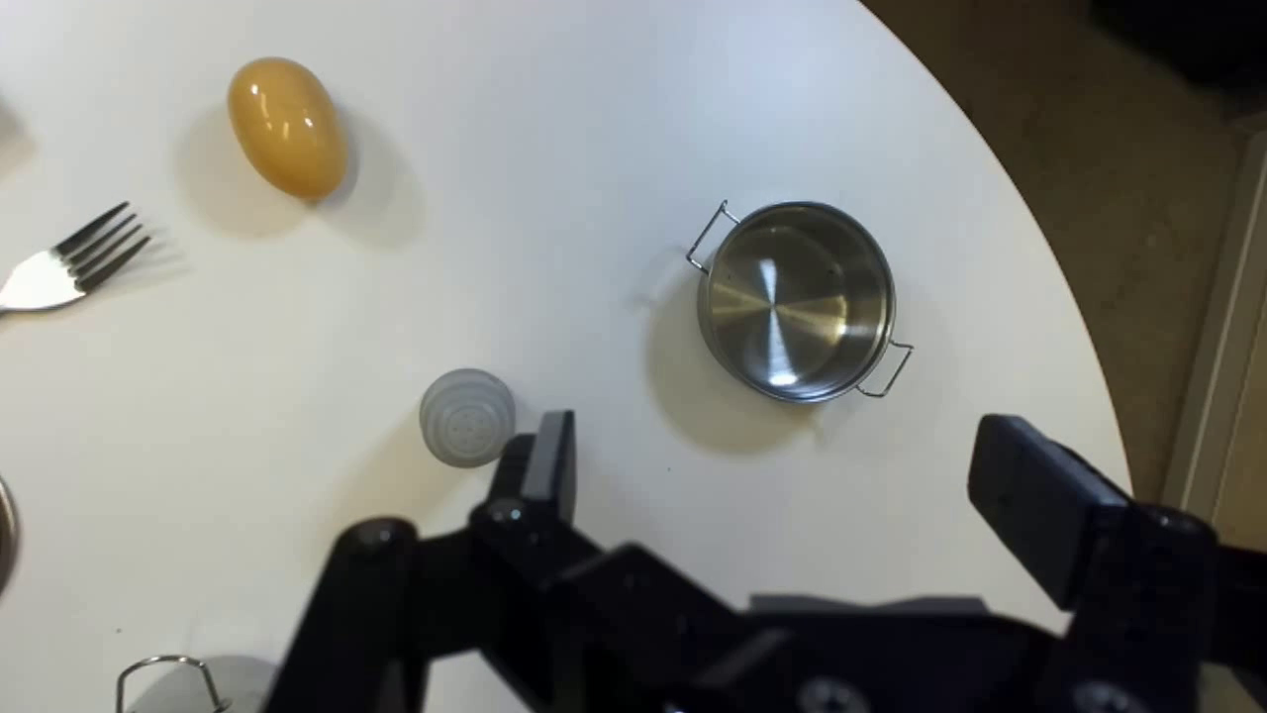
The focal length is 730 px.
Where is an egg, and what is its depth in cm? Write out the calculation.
Location: (283, 115)
Edge pixels: (244, 151), (334, 106)
Apparent size = √((334 − 244)² + (151 − 106)²) = 101 px
Real size ≈ 4.1 cm
Depth = focal length × real size ÷ apparent size = 730 × 4.1 ÷ 101 = 29.6 cm
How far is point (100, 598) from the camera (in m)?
0.32
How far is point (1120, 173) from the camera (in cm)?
145.1
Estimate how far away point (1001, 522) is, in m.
0.15
